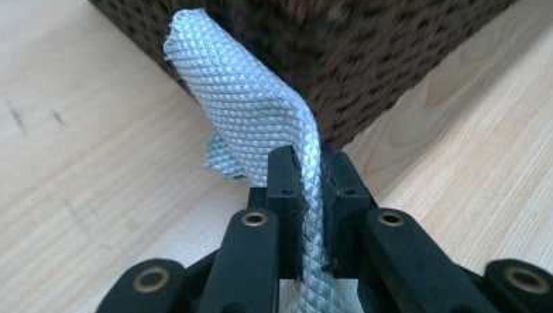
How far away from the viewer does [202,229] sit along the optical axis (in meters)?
0.165

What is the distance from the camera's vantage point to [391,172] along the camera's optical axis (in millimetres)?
183

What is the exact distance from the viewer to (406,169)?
184 mm

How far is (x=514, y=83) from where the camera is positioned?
22.0cm

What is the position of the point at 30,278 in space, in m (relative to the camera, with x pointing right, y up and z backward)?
(-0.124, -0.061, -0.151)

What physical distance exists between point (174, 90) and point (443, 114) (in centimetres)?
18.6

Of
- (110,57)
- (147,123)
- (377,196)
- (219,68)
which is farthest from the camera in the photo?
(110,57)

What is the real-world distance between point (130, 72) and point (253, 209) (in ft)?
0.641

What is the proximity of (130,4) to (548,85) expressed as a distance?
11.55 inches

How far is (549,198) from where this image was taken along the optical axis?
176mm

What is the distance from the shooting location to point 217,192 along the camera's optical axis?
0.176 meters

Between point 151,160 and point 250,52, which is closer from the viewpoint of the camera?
point 250,52

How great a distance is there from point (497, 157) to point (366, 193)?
0.161m

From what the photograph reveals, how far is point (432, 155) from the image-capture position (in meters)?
0.189

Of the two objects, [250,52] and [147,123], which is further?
[147,123]

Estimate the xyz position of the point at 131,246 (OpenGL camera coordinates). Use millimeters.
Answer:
(-76, -47, -160)

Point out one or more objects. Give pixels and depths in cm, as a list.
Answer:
- diamond-textured cloth (243, 96): 10.7 cm

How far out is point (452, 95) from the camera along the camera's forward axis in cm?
21.4
